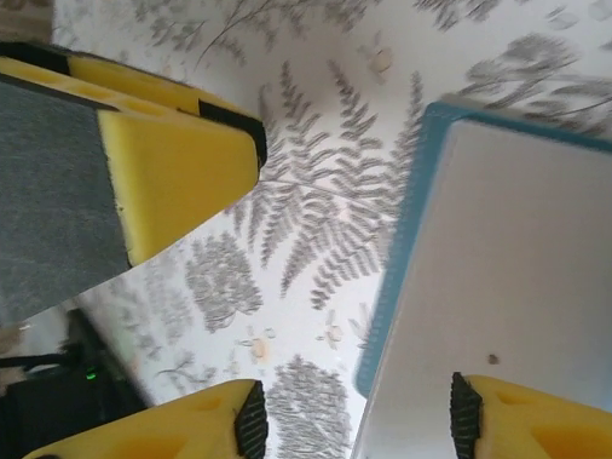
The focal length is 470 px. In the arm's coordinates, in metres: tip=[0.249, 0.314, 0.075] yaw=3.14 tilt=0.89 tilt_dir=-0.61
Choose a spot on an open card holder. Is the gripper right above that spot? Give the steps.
Open card holder: pixel (543, 245)
Going straight down, the gripper lands at: (506, 342)
Offset right in the image ≈ 0.012 m
Offset up in the image ≈ 0.028 m
Image right, in the arm's axes = (cos(yaw), sin(yaw)) = (cos(3.14), sin(3.14)) = (-1.000, 0.002)
Image up, in the arm's axes = (-sin(yaw), cos(yaw)) = (-0.002, -1.000)
Move = offset right × image right + offset up × image up = 0.012 × (-1.000, 0.002) + 0.028 × (-0.002, -1.000) = (-0.012, -0.028) m
New position = tip + move = (0.249, 0.314) + (-0.012, -0.028) = (0.237, 0.286) m
Length of the move = √((-0.012)² + (-0.028)²) = 0.030 m
Lined up (within 0.02 m)? 0.030 ≥ 0.02, so no
